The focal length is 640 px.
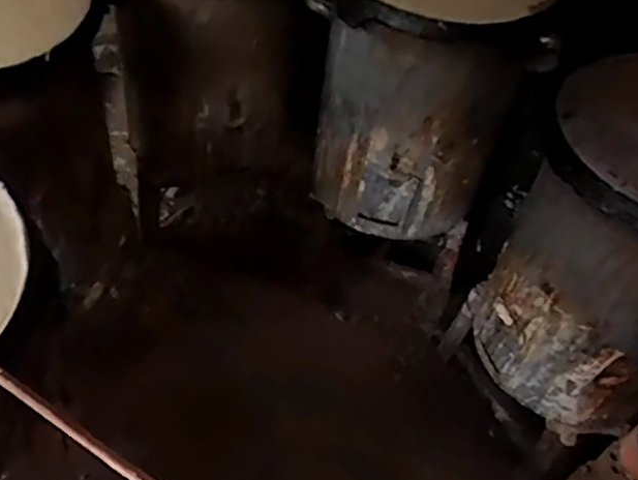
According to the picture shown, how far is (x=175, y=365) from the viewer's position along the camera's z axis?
154.1 centimetres

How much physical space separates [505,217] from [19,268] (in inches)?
48.64

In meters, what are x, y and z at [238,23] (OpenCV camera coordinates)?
(-0.156, -0.398, 1.260)

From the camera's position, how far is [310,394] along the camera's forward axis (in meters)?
1.592

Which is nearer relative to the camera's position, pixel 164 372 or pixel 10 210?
pixel 10 210

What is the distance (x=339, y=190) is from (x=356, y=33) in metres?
0.367

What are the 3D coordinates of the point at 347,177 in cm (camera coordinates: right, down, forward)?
(5.9, -13.1, 145.8)

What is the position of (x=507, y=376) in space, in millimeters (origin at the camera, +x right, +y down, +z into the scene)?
(360, 267, 1261)

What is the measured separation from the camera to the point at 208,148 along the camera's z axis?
147.7 cm

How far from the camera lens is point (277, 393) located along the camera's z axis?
157.5 centimetres

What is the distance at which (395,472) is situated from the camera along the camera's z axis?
1.515 meters

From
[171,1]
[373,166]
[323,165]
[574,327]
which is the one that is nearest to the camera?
[574,327]

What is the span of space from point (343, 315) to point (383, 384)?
0.231 metres

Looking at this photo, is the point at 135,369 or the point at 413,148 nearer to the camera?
the point at 413,148

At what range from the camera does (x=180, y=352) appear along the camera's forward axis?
1.551 metres

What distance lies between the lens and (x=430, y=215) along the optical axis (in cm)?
152.7

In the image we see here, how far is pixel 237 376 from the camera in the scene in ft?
5.154

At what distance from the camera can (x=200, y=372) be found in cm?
154.9

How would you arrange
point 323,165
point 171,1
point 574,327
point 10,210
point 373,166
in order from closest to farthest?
point 10,210 < point 574,327 < point 171,1 < point 373,166 < point 323,165

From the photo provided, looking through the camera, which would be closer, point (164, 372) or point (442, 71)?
point (442, 71)

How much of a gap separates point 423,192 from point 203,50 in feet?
1.794

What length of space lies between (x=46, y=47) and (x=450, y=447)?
122.8cm

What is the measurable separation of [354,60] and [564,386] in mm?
718
